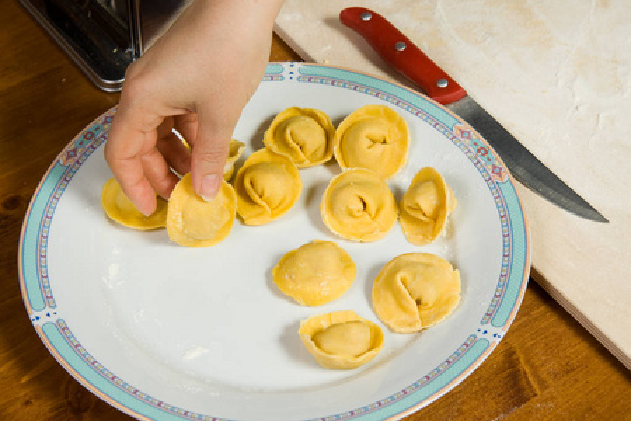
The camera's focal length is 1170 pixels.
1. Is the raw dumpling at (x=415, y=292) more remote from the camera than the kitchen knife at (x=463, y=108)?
no
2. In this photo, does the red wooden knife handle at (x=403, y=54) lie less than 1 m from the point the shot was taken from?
yes
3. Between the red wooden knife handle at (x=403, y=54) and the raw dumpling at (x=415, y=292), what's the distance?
19.4 cm
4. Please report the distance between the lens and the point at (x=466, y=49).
80.9 cm
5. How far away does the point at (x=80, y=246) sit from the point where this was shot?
67.7 cm
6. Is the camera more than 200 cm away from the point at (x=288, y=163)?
no
